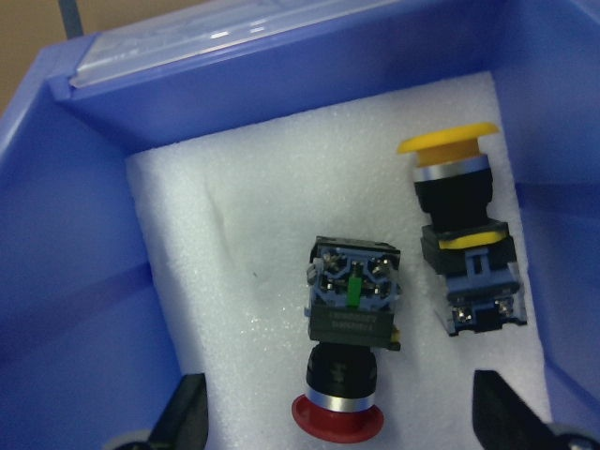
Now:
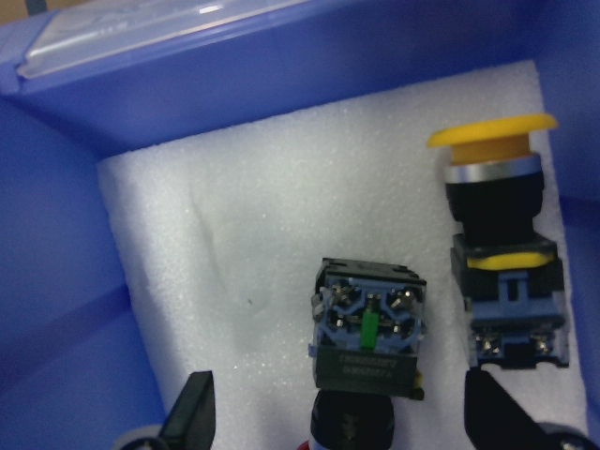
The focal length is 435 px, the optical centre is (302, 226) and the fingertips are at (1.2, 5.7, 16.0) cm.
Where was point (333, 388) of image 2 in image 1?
[324, 340]
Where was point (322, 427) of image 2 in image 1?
[315, 376]
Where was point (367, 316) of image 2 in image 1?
[352, 280]
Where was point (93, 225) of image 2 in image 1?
[120, 211]
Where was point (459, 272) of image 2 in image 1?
[433, 253]
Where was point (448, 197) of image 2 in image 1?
[417, 193]
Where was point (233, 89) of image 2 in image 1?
[242, 96]
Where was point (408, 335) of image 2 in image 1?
[386, 295]
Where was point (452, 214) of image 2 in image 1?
[421, 207]
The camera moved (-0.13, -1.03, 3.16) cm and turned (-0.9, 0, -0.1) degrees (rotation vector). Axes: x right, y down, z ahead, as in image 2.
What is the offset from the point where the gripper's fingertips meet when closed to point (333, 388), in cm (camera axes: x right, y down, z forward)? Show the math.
Match in image 1: (324, 340)
Lens distortion: small
With the camera's turn undone = (324, 340) rotated by (0.9, 0, 0.1) degrees = (324, 333)
Shift in y = 333 − 388 = -55 px
Pixels from centre = 333 − 226 = 107 px
Depth = (focal length × move down − pixels from centre × move ahead) / shift = (435 × (-1.03) − 107 × 3.16) / (-55) = (-448.05 − 338.12) / (-55) = -786.17 / (-55) = 14.3 cm
Right of the camera = (x − centre x) × depth / focal length = (333 − 302) × 14.3 / 435 = 1.0 cm
Down from the camera = (y − centre y) × depth / focal length = (388 − 226) × 14.3 / 435 = 5.3 cm
From the fingertips = (right, down, depth) − fingertips = (1.0, 5.3, 14.3) − (1.2, 5.7, 16.0) = (-0.2, -0.4, -1.7) cm
Would the fingertips close on that exact spot? yes
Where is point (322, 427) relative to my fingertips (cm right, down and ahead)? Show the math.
Match in image 1: (315, 376)
Lens distortion: small
With the camera's turn undone = (315, 376) rotated by (0.9, 0, 0.1) degrees = (315, 368)
Shift in y = 368 − 427 = -59 px
Pixels from centre = 368 − 226 = 142 px
Depth = (focal length × move down − pixels from centre × move ahead) / shift = (435 × (-1.03) − 142 × 3.16) / (-59) = (-448.05 − 448.72) / (-59) = -896.77 / (-59) = 15.2 cm
Right of the camera = (x − centre x) × depth / focal length = (322 − 302) × 15.2 / 435 = 0.7 cm
Down from the camera = (y − centre y) × depth / focal length = (427 − 226) × 15.2 / 435 = 7.0 cm
From the fingertips = (right, down, depth) − fingertips = (0.7, 7.0, 15.2) − (1.2, 5.7, 16.0) = (-0.5, 1.3, -0.8) cm
Would the fingertips close on that exact spot? maybe
